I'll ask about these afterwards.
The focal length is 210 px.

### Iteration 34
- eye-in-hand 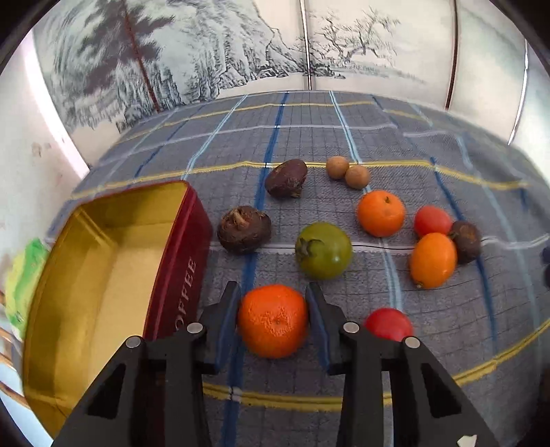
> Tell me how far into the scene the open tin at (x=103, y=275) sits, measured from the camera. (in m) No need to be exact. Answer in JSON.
{"answer_m": 0.16}
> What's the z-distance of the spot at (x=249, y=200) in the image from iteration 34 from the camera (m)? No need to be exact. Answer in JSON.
{"answer_m": 0.20}
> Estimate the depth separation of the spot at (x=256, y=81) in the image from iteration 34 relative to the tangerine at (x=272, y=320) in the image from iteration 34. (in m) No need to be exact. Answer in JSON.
{"answer_m": 0.41}

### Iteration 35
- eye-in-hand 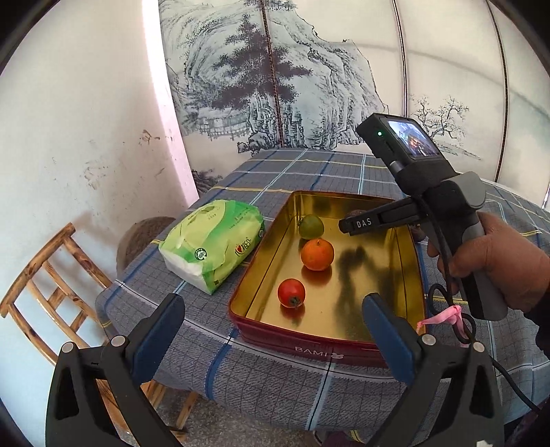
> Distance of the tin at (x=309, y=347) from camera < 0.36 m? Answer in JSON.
{"answer": true}
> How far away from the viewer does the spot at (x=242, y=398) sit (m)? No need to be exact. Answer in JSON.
{"answer_m": 0.15}
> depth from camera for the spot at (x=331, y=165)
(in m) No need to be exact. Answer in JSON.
{"answer_m": 0.56}
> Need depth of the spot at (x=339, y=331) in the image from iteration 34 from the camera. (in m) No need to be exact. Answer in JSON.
{"answer_m": 0.08}

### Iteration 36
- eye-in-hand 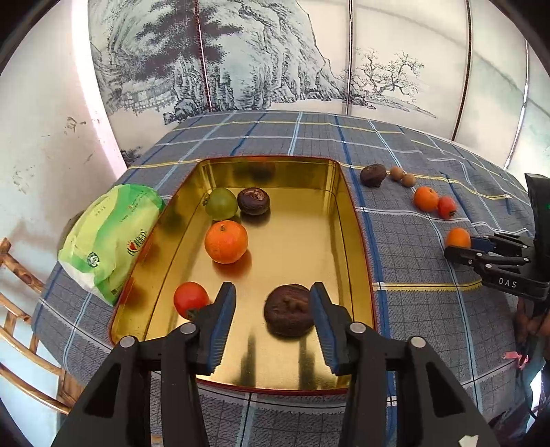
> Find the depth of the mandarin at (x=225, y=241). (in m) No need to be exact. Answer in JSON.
{"answer_m": 0.18}
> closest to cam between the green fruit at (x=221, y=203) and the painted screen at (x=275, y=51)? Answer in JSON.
{"answer": "green fruit"}
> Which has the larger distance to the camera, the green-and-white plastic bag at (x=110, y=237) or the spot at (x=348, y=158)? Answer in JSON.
{"answer": "spot at (x=348, y=158)"}
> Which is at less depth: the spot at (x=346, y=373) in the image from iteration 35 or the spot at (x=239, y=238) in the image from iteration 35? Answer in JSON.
{"answer": "spot at (x=346, y=373) in the image from iteration 35"}
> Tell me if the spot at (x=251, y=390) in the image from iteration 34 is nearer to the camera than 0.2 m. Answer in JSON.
{"answer": true}
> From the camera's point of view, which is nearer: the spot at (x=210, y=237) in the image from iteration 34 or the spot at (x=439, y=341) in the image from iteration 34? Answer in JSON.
{"answer": "spot at (x=439, y=341) in the image from iteration 34"}
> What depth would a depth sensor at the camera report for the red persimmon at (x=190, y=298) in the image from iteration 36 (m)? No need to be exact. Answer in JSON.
{"answer_m": 0.15}
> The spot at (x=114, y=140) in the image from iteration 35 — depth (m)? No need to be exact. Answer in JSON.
{"answer_m": 0.63}
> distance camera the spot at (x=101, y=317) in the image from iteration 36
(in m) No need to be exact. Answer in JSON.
{"answer_m": 0.16}
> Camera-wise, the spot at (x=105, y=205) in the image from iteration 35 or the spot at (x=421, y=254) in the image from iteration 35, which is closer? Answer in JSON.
{"answer": "spot at (x=421, y=254) in the image from iteration 35"}
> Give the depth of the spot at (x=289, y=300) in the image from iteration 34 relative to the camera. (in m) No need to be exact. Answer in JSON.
{"answer_m": 0.10}
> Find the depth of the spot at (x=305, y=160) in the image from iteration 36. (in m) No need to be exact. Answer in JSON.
{"answer_m": 0.24}
